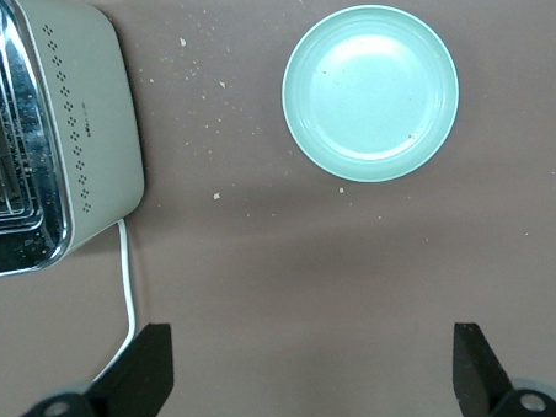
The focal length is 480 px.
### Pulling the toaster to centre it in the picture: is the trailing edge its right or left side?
Left.

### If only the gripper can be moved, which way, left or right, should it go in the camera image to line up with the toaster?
Left.

